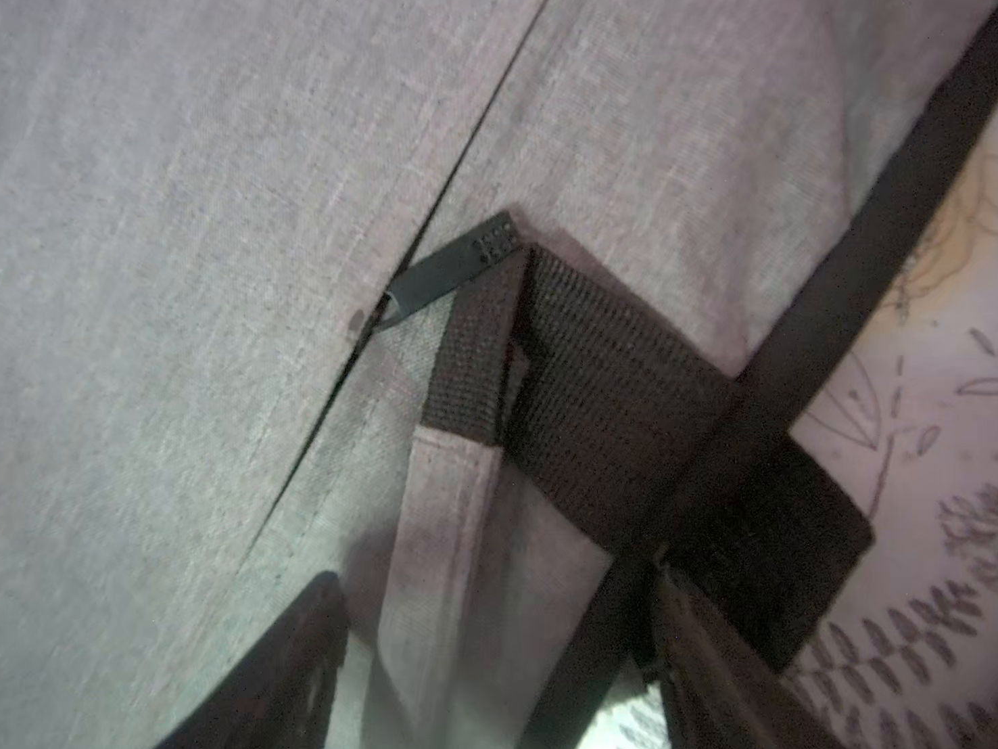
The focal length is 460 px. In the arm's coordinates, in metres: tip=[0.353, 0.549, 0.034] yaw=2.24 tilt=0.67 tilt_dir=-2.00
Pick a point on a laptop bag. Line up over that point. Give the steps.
Laptop bag: pixel (133, 294)
Where the gripper would land: (504, 596)
Error right in the picture ~ -0.086 m
Error up in the picture ~ 0.063 m
Picture right, in the arm's axes = (cos(yaw), sin(yaw)) = (cos(2.24), sin(2.24)) = (-0.620, 0.784)
Picture up, in the arm's axes = (-sin(yaw), cos(yaw)) = (-0.784, -0.620)
Move = error right * picture right + error up * picture up = -0.086 * (-0.620, 0.784) + 0.063 * (-0.784, -0.620) = (0.004, -0.106) m
Target = tip + move = (0.353, 0.549) + (0.004, -0.106) = (0.357, 0.443) m
Length of the move = sqrt(0.004**2 + (-0.106)**2) = 0.106 m
Already lined up (within 0.02 m)? 0.106 >= 0.02, so no
